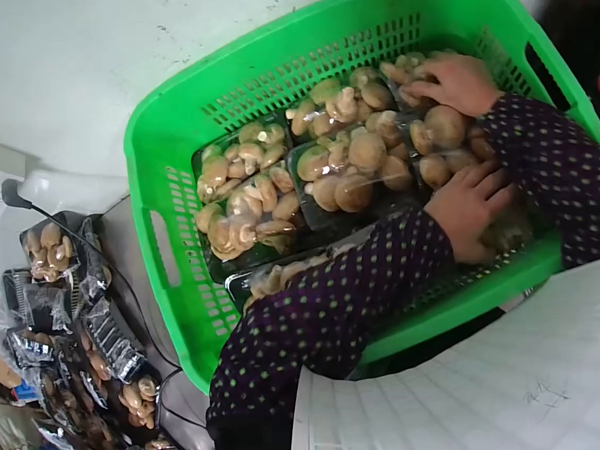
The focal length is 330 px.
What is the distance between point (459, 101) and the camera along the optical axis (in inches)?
13.83

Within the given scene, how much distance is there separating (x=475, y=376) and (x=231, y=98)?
1.650ft

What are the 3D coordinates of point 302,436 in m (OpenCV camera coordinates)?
(-0.009, 0.132, 0.174)

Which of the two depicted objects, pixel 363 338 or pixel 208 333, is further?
pixel 208 333

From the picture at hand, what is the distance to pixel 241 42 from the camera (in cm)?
38.8

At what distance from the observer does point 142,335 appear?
0.641 m

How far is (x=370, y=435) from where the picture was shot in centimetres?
17.5

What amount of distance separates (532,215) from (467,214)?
0.131m

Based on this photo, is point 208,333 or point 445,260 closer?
point 445,260

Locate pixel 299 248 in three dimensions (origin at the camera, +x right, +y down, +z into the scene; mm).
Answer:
(-2, 35, 492)

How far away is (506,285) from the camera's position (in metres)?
0.272

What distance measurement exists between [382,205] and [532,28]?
322 millimetres

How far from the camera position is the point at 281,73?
0.474m

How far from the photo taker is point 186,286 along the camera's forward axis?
1.426 feet

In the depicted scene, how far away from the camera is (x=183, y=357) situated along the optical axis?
1.224 ft

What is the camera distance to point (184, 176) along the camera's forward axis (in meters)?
0.542

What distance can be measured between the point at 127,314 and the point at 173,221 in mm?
365

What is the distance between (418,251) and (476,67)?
262 mm

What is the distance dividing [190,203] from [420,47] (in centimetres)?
47.9

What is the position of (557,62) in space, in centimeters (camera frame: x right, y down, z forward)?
(29.6, -19.7, 26.2)
